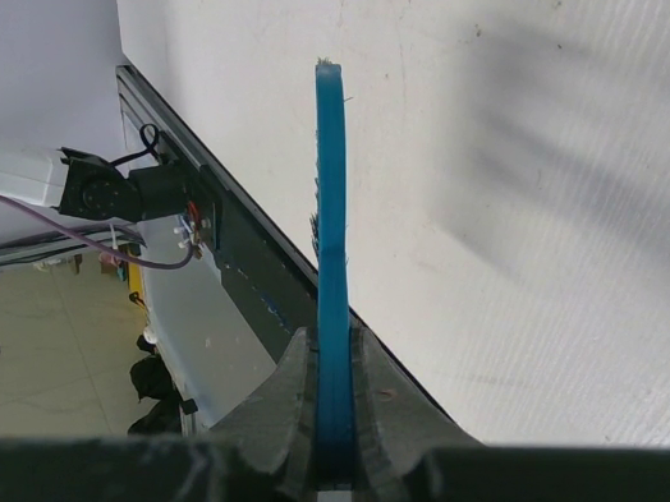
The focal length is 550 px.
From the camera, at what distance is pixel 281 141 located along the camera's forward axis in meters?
0.445

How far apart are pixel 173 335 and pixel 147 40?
510 millimetres

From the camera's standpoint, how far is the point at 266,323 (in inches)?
22.46

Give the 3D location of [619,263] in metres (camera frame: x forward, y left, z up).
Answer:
(0.220, -0.115, -0.005)

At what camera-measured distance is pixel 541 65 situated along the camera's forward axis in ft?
0.758

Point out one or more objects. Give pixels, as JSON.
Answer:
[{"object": "brush", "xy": [333, 219]}]

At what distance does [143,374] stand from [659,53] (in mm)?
3092

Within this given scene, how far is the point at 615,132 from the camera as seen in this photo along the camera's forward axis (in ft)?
0.689

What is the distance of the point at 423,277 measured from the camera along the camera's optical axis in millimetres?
331

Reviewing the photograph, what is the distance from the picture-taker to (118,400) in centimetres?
297.9

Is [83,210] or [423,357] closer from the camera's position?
[423,357]

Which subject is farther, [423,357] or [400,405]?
[423,357]

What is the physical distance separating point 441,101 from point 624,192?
0.108m

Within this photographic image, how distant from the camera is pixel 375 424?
82mm

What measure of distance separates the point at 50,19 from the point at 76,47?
0.048 meters

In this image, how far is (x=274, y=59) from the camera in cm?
42.9

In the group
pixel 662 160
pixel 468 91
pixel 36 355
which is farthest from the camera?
pixel 36 355

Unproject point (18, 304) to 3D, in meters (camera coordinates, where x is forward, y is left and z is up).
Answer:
(3.316, 1.903, -0.325)
